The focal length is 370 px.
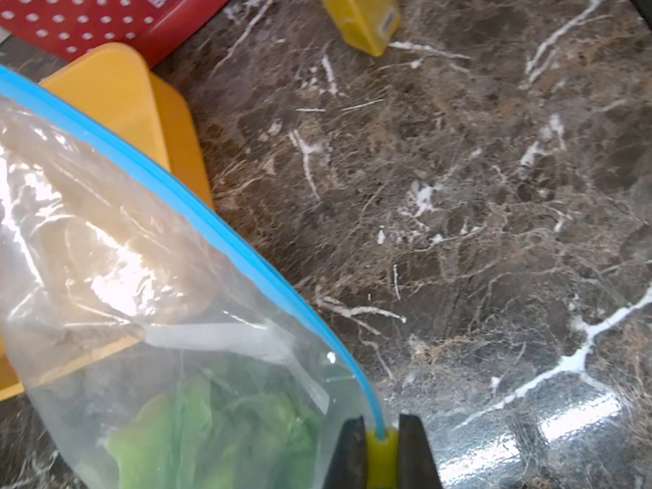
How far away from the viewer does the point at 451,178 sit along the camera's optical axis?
0.959ft

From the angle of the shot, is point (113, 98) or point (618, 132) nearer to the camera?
point (618, 132)

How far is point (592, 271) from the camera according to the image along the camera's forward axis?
0.25 metres

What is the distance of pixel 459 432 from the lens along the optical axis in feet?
0.92

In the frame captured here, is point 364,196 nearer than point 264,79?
Yes

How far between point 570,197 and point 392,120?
0.16m

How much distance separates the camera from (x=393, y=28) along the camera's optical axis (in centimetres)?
30.9

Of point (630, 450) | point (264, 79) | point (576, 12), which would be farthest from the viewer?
point (264, 79)

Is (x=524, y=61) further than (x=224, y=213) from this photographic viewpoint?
No

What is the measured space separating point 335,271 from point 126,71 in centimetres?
26.5

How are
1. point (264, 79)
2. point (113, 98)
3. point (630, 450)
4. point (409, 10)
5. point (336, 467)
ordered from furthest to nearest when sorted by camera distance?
point (113, 98)
point (264, 79)
point (409, 10)
point (630, 450)
point (336, 467)

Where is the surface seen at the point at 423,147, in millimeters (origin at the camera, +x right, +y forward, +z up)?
(85, 304, 78)

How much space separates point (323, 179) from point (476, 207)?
13.9cm

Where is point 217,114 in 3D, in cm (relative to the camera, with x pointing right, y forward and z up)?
(-10.8, 39.4, 12.5)

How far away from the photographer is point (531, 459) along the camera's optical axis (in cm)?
25.8

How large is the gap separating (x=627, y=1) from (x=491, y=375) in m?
0.29

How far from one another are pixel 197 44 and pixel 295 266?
0.829 ft

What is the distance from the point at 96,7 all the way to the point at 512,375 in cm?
45.3

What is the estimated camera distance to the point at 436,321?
29.1 centimetres

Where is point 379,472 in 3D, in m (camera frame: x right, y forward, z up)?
(0.012, 0.083, -0.047)

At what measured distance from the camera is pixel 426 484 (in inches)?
2.73

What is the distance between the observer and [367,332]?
0.32 m

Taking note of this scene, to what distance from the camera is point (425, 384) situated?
0.960ft
